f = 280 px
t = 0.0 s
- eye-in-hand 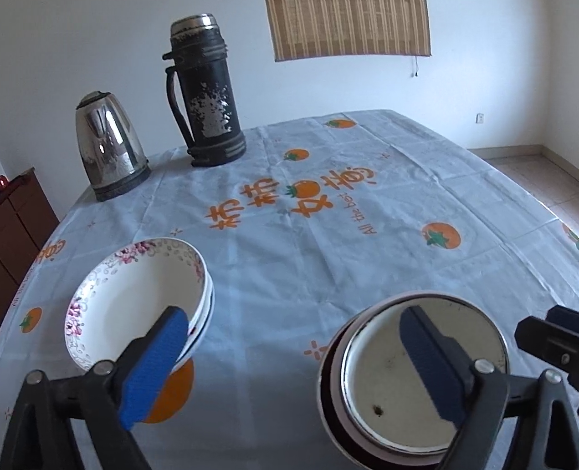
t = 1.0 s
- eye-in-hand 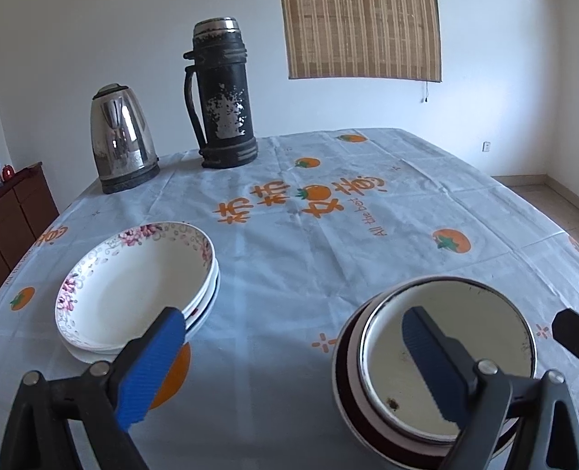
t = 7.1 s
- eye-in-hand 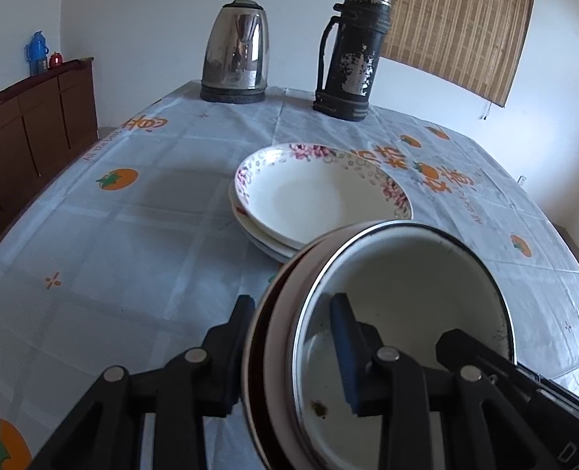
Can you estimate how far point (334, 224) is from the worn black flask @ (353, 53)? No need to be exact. 45 cm
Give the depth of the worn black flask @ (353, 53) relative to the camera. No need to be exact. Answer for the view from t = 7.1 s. 49 cm
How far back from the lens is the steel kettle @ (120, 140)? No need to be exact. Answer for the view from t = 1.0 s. 52 cm
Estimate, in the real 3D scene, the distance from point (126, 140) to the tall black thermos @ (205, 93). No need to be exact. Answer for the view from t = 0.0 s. 23 cm
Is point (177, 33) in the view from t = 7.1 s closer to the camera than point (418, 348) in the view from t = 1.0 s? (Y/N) N
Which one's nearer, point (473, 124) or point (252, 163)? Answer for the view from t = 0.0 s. point (252, 163)
